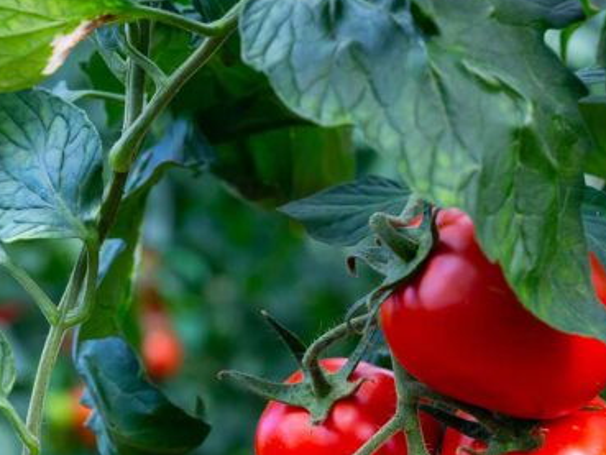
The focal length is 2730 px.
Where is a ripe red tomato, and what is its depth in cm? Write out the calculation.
Position in the image: (491, 332)
Edges: (399, 286), (598, 391)
Size in pixels = √((598 − 399)² + (391 − 286)²) = 225 px
True size ≈ 5.5 cm
Distance from the camera = focal length × true size ÷ size in pixels = 2730 × 5.5 ÷ 225 = 66.7 cm
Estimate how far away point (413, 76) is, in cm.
63.0
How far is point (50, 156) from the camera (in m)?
0.734
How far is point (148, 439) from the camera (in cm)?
79.1
